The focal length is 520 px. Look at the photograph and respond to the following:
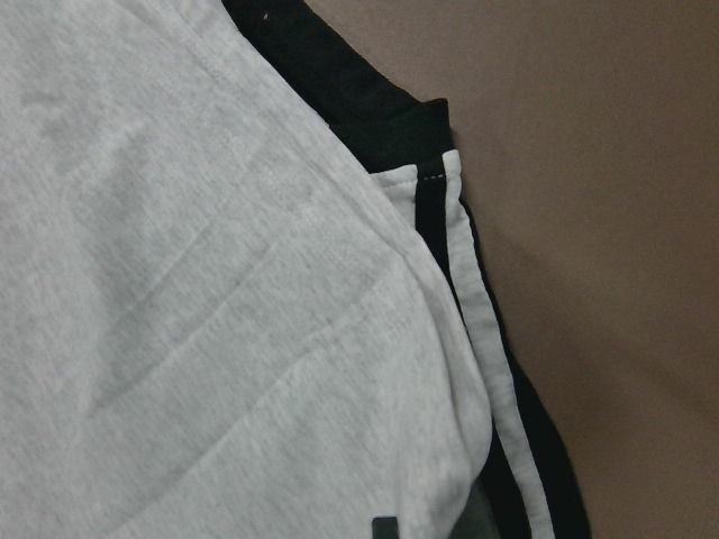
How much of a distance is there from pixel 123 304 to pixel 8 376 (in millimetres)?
63

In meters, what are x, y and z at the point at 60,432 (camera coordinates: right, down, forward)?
(-0.126, 0.069, 0.217)

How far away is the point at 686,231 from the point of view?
18.0cm

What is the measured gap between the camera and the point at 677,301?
0.586 ft

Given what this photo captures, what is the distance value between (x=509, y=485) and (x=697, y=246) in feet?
0.345

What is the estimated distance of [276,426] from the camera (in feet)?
0.648

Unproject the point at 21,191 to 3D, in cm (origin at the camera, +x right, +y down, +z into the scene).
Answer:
(-15.3, -3.5, 23.4)

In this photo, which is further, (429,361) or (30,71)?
(30,71)

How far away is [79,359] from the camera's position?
21.9 centimetres

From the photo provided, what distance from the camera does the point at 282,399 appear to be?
0.198 m

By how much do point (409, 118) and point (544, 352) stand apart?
9.9 centimetres

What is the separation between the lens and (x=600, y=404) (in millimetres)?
180

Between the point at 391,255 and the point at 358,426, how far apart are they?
64mm

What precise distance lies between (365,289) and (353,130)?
63 mm

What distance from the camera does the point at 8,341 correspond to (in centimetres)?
22.7

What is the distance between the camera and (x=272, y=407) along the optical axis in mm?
199

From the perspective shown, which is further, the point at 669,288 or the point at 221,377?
the point at 221,377

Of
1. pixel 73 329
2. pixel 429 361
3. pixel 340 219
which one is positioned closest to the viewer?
pixel 429 361

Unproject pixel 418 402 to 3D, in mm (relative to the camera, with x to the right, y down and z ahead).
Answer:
(19, 45, 175)

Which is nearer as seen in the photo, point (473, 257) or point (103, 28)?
point (473, 257)

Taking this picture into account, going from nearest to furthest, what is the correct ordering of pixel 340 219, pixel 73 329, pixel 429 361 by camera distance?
1. pixel 429 361
2. pixel 340 219
3. pixel 73 329

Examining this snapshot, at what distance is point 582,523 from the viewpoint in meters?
0.175

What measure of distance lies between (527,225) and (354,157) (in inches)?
2.75
